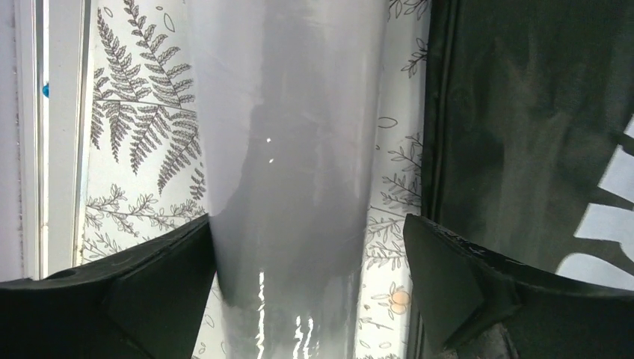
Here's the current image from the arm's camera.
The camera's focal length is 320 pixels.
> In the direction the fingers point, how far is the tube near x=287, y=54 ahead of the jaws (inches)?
0.6in
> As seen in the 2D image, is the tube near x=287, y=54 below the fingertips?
No
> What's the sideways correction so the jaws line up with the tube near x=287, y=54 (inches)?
Left: 0.3in
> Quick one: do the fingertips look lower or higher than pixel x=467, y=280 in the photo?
Higher
